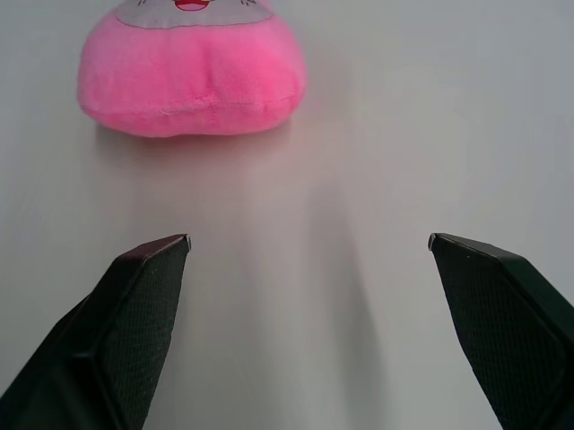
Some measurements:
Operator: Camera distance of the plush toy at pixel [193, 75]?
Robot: 13.6 cm
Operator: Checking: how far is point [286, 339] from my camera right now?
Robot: 13.6 cm
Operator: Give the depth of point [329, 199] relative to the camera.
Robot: 16.6 cm
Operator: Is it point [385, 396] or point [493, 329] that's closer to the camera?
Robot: Point [493, 329]
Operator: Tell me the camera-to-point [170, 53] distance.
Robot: 13.5 cm
